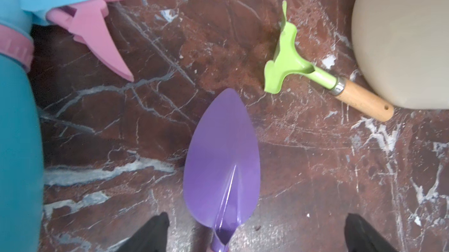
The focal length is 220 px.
[INFO] the rake at (285, 65) distance from fingertips: 14.7 cm
[INFO] the bucket at (448, 45) forward distance from tips along the approach axis: 11.1 cm
[INFO] range to the trowel at (221, 159) from gripper tips: 7.2 cm
[INFO] lateral correction for the bucket at (448, 45): 15.4 cm right
